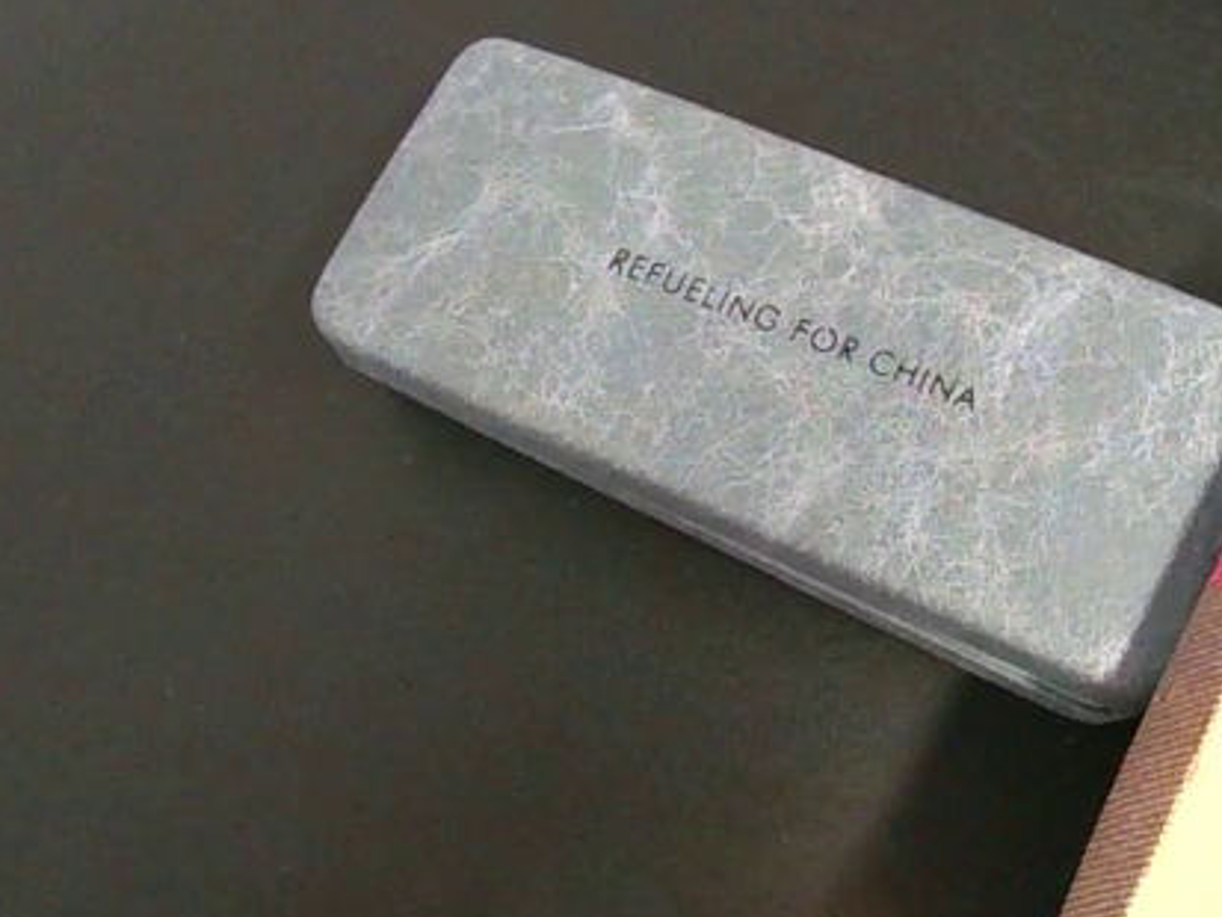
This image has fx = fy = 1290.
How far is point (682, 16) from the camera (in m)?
0.271
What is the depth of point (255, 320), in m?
0.260
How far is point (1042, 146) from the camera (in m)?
0.255
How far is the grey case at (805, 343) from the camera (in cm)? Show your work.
True size: about 6.8 cm
Opposite edges: (710, 540), (886, 179)
Size in pixels = sqrt((886 - 710)^2 + (540 - 179)^2) = 402 px
Depth = focal length * true size / size in pixels = 1290 * 6.8 / 402 = 21.8 cm
